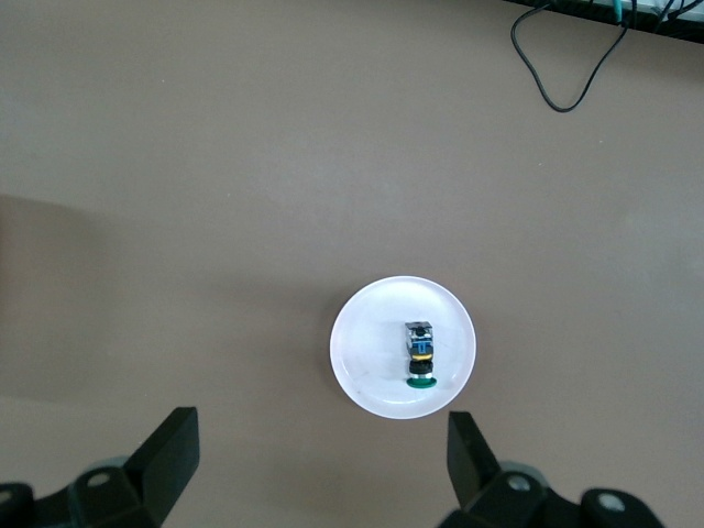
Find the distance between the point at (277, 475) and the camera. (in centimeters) ~57.0cm
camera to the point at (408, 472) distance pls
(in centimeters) ~57.4cm
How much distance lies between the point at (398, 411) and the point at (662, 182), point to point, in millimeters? ~459mm
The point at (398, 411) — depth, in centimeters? ~55.7cm
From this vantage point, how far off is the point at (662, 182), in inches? ~21.8in
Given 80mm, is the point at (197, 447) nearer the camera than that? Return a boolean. False
